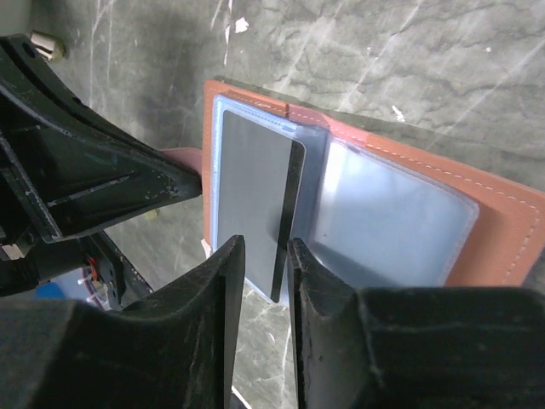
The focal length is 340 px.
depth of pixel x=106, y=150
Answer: 17.5 cm
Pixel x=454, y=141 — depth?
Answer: 10.6 cm
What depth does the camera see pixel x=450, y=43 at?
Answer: 9.9 cm
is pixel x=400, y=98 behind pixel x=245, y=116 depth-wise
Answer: no
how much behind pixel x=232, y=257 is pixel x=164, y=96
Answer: 9.5 cm
